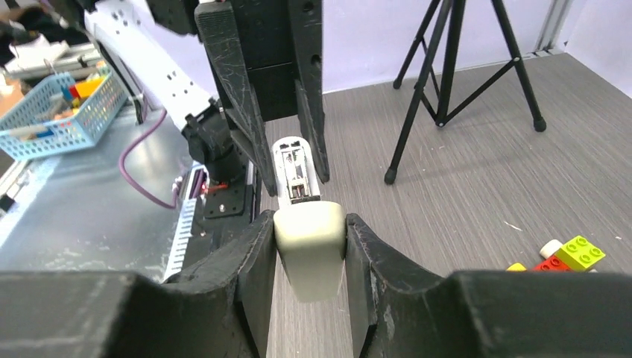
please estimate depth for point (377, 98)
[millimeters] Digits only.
724
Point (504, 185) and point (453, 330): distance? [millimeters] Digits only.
548
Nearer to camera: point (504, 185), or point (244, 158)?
point (504, 185)
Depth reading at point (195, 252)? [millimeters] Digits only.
503
